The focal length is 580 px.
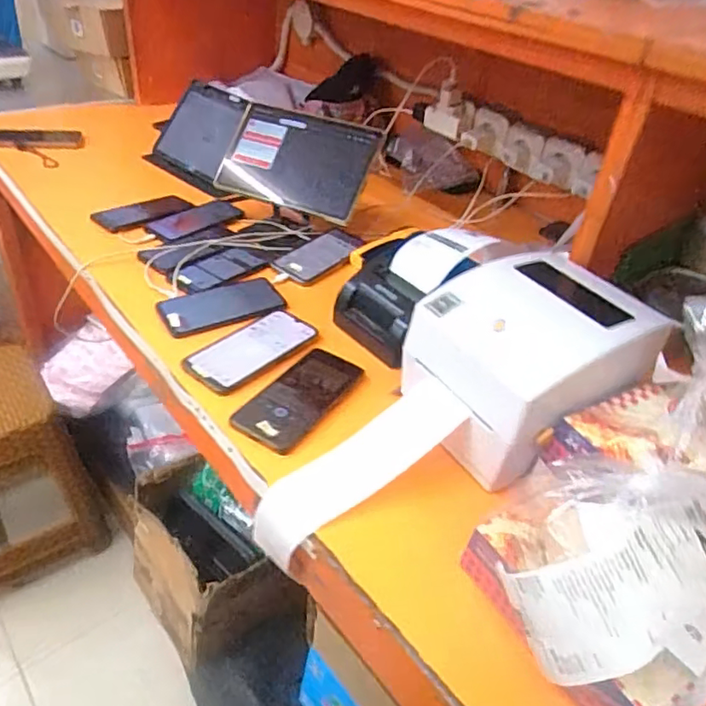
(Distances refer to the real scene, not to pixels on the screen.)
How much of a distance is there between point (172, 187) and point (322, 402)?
0.72 m

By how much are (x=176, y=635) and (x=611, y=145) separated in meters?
1.01

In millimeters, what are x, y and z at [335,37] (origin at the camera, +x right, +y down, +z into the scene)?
(-43, -783, 1430)

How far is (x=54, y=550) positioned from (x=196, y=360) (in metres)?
0.91

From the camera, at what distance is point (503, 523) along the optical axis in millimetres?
494

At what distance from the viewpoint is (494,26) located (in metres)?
0.62

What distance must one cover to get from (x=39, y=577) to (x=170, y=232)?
0.90 meters

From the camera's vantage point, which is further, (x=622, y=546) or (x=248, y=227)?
(x=248, y=227)

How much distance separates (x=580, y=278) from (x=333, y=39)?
3.651ft

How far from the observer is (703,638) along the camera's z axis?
390 mm

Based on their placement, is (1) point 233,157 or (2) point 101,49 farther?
(2) point 101,49

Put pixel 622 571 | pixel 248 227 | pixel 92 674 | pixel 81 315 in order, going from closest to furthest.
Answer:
pixel 622 571, pixel 248 227, pixel 92 674, pixel 81 315

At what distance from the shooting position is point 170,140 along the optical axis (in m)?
1.25

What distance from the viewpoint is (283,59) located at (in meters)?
1.52

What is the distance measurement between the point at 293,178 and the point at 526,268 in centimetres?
51.9

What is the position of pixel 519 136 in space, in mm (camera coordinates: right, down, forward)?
(307, -398, 1062)

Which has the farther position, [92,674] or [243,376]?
[92,674]

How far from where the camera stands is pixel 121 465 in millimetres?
1467

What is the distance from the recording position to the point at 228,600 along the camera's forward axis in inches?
39.25

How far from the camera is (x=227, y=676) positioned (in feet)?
3.37

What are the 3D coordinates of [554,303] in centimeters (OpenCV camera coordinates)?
(20.0, -5.0, 57.3)

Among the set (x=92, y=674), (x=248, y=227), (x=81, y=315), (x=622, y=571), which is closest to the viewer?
(x=622, y=571)

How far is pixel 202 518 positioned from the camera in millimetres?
1087
